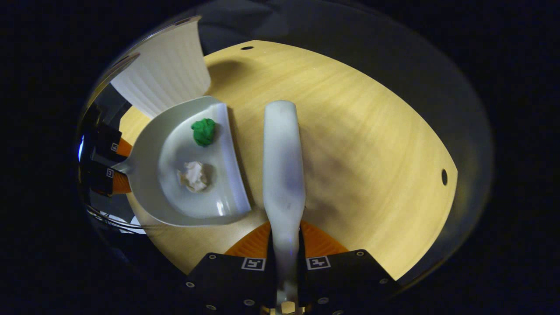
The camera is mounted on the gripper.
Could you estimate how far the spot at 226,102 is from the camera, in cm? around 23.5 centimeters
Quick one: depth of the spot at 225,232, in cm? around 16.9 centimeters
Identify the one closer to the camera: the spot at 265,61 or the spot at 236,197. the spot at 236,197
The spot at 326,252 and the spot at 247,214: how much farther off is the second one, in cm? around 10.2 centimeters
